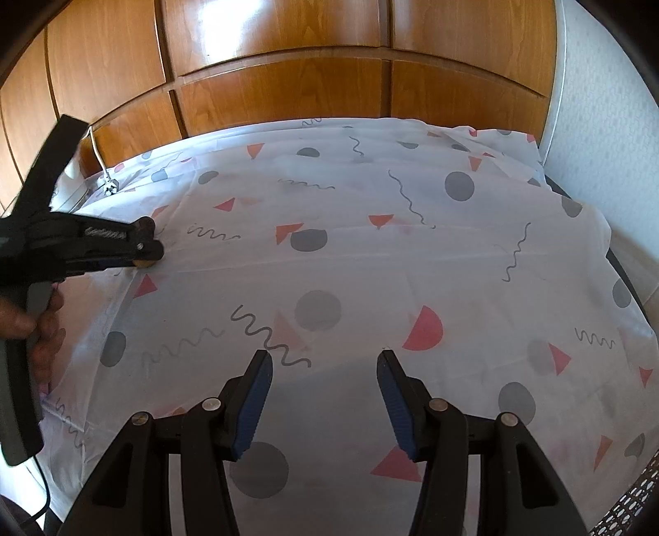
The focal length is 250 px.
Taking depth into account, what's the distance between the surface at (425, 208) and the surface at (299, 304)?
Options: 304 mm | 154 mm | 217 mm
154 mm

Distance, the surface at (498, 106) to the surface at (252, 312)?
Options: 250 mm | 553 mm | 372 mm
553 mm

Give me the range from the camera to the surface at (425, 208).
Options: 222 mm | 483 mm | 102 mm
222 mm

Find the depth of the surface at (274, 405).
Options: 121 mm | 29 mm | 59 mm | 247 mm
121 mm

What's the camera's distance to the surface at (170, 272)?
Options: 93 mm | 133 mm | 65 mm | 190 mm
190 mm

